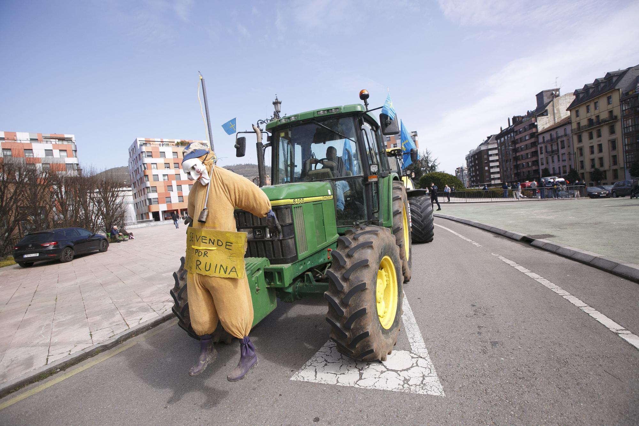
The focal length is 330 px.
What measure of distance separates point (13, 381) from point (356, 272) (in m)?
3.59

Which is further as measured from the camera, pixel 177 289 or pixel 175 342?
pixel 175 342

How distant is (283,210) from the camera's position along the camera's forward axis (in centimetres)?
303

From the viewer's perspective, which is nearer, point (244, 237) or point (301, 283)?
point (244, 237)

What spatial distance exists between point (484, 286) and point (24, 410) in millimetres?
5346

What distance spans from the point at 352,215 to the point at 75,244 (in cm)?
1420

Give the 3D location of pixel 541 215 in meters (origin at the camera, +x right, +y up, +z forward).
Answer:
(8.62, -0.11, 12.84)

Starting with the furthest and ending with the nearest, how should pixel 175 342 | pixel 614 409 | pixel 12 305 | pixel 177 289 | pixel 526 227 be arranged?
1. pixel 526 227
2. pixel 12 305
3. pixel 175 342
4. pixel 177 289
5. pixel 614 409

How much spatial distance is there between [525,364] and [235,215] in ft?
9.17

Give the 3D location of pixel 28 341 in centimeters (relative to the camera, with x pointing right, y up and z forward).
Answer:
(-385, -171, 437)

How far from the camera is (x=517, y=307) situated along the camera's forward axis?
3846 mm

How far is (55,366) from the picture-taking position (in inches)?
141

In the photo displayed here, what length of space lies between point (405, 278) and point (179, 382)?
301 centimetres

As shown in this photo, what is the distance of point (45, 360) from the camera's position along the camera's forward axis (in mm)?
3721

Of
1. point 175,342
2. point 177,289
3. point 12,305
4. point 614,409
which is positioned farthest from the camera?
point 12,305

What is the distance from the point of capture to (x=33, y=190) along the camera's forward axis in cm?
1509

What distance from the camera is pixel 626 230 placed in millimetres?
7672

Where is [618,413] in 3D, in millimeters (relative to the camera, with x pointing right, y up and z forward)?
(1841, -1235, 2031)

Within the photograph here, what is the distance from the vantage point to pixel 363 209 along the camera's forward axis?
4.31m

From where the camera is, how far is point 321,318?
4.06 meters

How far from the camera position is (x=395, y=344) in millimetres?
3115

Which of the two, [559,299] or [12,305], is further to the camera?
[12,305]

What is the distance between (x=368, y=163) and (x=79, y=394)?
155 inches
